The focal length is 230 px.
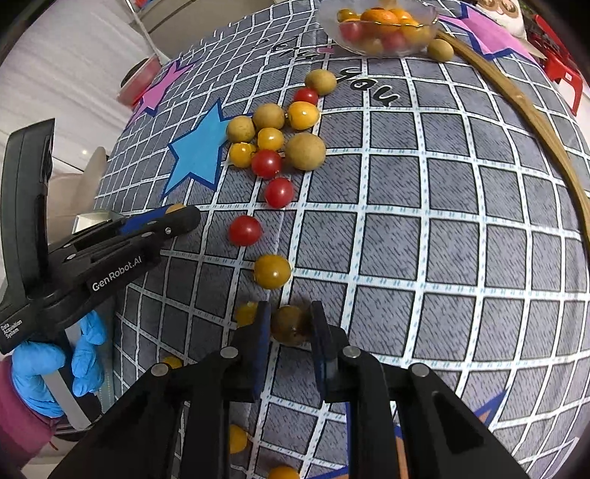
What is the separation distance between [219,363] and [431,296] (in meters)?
0.110

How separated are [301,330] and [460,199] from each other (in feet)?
0.404

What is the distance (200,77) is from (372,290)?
15.51 inches

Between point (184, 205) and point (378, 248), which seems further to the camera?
point (184, 205)

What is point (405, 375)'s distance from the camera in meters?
0.062

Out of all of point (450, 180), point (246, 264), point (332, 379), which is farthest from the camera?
point (246, 264)

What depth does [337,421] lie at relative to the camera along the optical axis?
4.19 inches

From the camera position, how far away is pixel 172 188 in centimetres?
21.7

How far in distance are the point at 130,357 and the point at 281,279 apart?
0.706 feet

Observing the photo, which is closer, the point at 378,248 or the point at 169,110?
the point at 378,248

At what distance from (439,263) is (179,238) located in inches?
7.93

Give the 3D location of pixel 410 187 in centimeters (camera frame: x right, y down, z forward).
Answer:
(7.2, -3.3, 12.8)

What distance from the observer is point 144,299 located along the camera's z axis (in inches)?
7.57

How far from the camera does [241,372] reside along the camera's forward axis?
6.6cm

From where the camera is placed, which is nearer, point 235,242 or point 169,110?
point 235,242

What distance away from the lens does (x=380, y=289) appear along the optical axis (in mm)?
121

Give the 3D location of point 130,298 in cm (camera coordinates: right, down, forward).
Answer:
(-18.5, 6.5, 20.4)

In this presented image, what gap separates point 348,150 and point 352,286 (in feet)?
0.303

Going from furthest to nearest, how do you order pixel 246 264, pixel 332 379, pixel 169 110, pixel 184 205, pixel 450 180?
1. pixel 169 110
2. pixel 184 205
3. pixel 246 264
4. pixel 450 180
5. pixel 332 379

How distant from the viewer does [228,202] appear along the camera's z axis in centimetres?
17.8

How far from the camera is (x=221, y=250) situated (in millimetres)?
169

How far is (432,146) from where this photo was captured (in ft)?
0.419

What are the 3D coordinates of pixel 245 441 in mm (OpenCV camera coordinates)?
(-34, 142, 112)
